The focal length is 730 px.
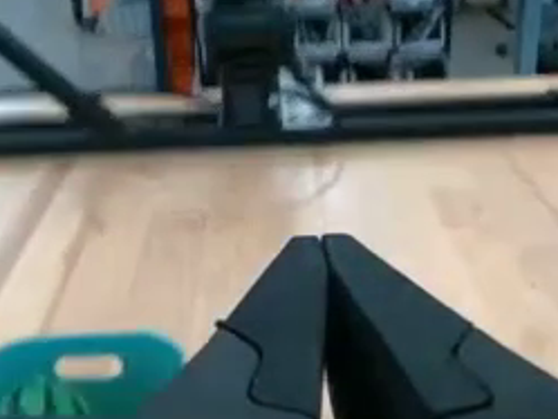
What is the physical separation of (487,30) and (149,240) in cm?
319.7

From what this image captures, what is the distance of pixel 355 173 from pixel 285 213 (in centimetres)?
9.6

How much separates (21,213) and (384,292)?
1.850 feet

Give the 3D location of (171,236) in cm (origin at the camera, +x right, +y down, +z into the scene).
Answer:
(-8.4, 2.0, 56.3)

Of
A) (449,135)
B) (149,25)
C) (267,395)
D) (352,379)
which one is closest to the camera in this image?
(267,395)

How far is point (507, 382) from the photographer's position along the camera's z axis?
6.5 centimetres

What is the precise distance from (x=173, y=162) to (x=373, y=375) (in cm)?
62.0

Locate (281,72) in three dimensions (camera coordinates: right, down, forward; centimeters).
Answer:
(0.2, -13.9, 72.7)

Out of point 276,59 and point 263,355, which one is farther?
point 276,59

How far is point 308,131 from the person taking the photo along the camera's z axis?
70.8 cm

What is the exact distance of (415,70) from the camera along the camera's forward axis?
89.58 inches

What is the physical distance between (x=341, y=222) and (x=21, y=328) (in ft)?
0.81

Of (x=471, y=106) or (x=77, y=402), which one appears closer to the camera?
(x=77, y=402)

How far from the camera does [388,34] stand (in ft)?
7.33

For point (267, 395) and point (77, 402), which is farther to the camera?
point (77, 402)

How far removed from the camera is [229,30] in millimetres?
670

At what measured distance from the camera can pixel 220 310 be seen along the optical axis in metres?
0.47

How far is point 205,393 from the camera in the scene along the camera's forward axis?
62 mm

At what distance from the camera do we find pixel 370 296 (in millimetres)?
83

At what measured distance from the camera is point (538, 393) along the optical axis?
0.06 meters

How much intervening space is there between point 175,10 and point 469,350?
252.9 cm

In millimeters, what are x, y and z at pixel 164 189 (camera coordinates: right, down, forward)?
(-101, -18, 635)

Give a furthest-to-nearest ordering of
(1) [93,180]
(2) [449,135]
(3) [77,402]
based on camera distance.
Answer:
(2) [449,135], (1) [93,180], (3) [77,402]
